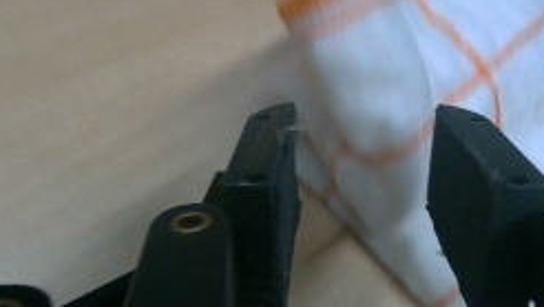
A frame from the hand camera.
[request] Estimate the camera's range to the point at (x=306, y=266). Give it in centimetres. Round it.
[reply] 14 centimetres
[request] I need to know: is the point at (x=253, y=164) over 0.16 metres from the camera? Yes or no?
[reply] no
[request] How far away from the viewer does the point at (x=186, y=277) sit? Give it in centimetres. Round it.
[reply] 6 centimetres
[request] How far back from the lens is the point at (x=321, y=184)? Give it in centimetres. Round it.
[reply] 15 centimetres
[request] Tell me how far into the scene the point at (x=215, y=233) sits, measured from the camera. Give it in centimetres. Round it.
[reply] 7 centimetres
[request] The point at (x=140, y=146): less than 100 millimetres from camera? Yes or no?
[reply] no
